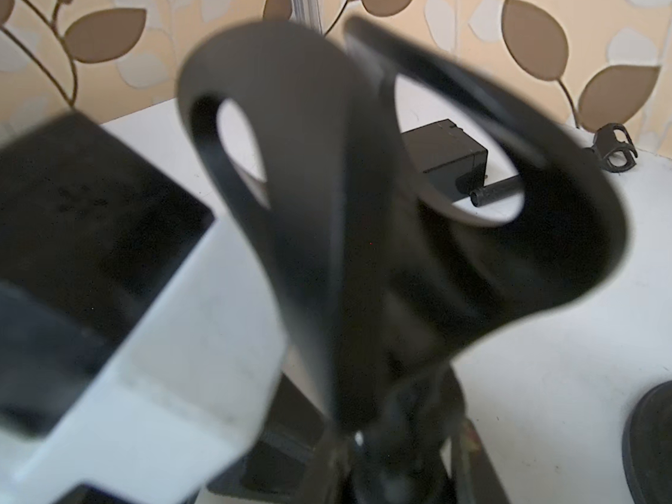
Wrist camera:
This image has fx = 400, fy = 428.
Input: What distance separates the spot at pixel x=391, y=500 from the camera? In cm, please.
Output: 6.9 cm
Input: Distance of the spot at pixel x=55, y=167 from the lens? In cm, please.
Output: 7.0 cm
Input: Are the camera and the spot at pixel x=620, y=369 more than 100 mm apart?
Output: yes
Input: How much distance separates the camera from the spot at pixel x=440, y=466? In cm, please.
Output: 7.2 cm
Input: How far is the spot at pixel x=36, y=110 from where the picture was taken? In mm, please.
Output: 563 mm
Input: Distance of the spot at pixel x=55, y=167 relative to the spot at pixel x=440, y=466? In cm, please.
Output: 7.9 cm
